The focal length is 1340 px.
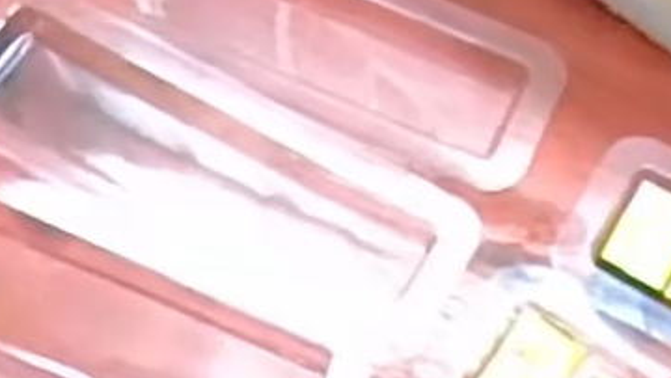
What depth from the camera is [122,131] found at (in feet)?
1.088

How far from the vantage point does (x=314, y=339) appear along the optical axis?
309 mm

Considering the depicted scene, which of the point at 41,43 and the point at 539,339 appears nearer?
the point at 539,339

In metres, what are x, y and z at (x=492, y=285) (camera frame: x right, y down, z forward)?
(0.037, 0.023, 0.314)

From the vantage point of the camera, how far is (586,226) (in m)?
0.319

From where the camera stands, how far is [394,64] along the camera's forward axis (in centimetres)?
34.3

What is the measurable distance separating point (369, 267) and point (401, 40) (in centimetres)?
6.4

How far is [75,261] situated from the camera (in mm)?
314

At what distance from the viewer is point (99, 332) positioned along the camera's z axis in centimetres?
30.9

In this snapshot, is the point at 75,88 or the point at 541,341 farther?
the point at 75,88

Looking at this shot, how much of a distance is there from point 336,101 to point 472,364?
77mm

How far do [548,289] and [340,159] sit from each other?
6.1 centimetres

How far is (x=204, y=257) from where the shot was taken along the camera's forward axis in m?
0.318

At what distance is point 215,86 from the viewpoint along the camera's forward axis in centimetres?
34.1

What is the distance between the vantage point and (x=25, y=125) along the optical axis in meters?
0.328

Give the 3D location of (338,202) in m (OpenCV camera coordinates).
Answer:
(0.001, 0.003, 0.327)

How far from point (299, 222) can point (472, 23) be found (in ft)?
0.231

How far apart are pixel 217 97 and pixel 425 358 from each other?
0.282 ft

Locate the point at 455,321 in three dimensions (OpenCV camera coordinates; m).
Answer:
(0.028, 0.031, 0.311)

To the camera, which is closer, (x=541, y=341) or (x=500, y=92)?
(x=541, y=341)

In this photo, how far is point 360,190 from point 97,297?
0.068 m
